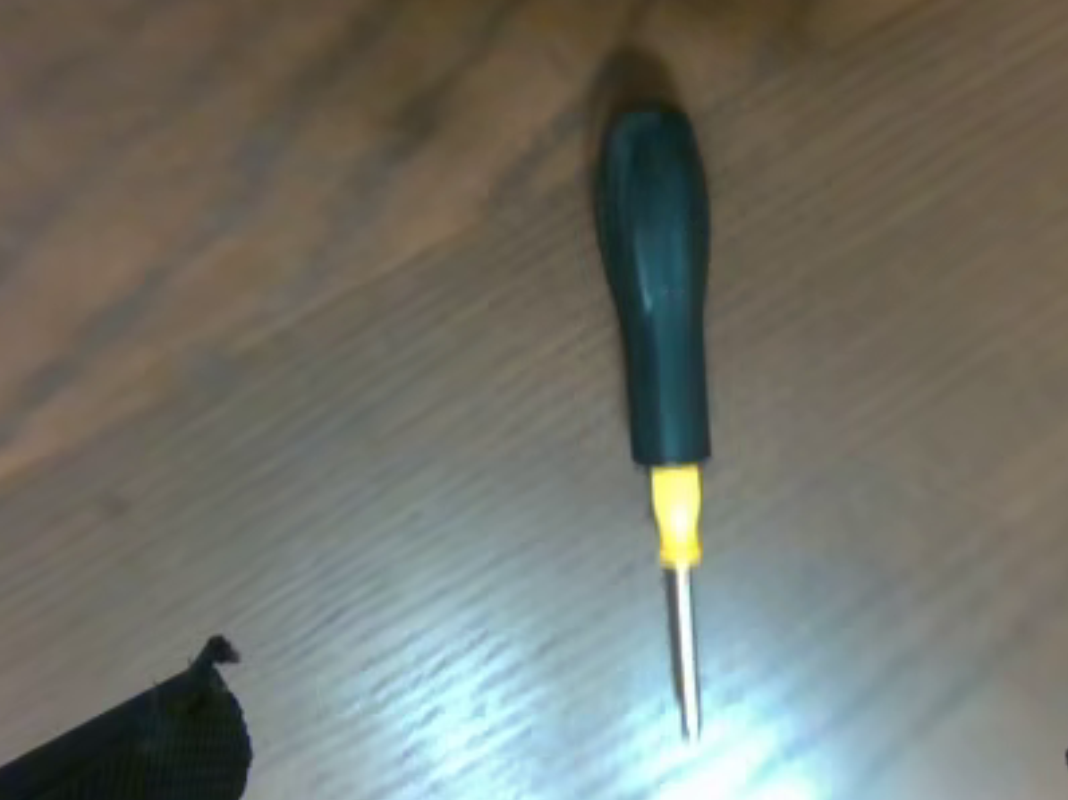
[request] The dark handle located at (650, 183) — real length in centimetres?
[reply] 7.4
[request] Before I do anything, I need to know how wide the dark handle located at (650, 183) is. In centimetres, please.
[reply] 1.9
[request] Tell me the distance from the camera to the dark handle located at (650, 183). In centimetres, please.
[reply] 17.5
